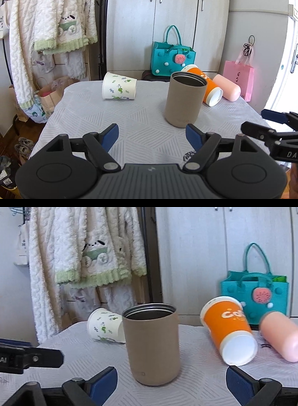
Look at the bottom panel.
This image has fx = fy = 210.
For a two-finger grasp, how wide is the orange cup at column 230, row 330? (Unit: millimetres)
~68 millimetres
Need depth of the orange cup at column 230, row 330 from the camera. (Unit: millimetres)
~317 millimetres
